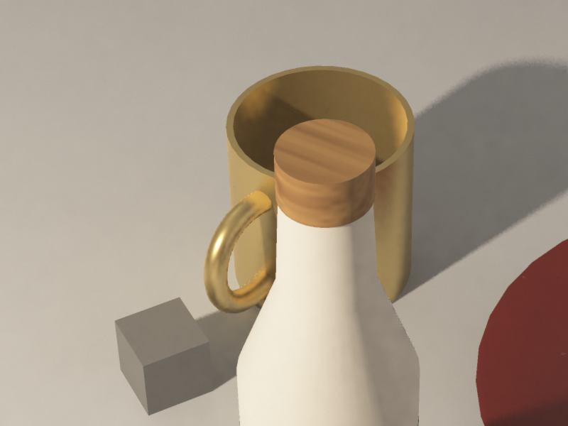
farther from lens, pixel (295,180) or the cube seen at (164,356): cube seen at (164,356)
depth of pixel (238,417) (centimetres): 79.1
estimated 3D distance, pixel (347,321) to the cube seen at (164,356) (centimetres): 20.6
